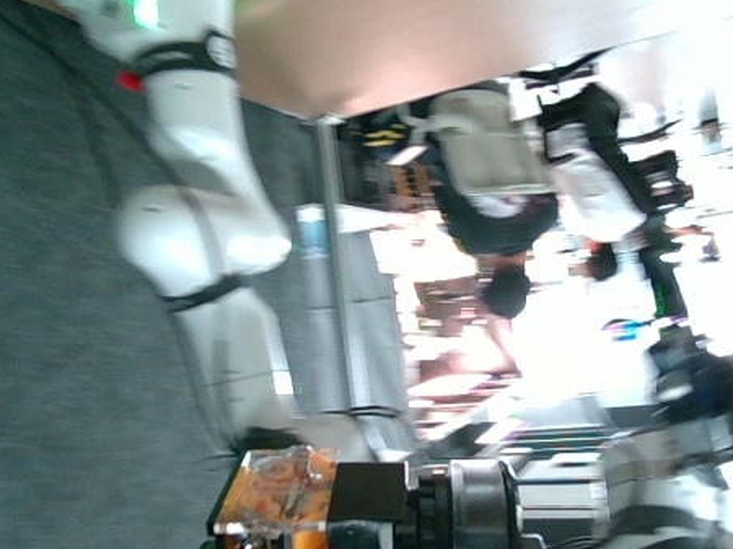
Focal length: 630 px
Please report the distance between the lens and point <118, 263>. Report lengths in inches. 40.7 inches
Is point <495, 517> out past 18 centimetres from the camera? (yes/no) no
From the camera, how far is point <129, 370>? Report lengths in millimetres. 1023 millimetres
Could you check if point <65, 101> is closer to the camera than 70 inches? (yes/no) yes
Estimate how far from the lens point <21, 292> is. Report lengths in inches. 34.9 inches
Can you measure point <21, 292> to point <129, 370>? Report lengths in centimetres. 20.8 centimetres
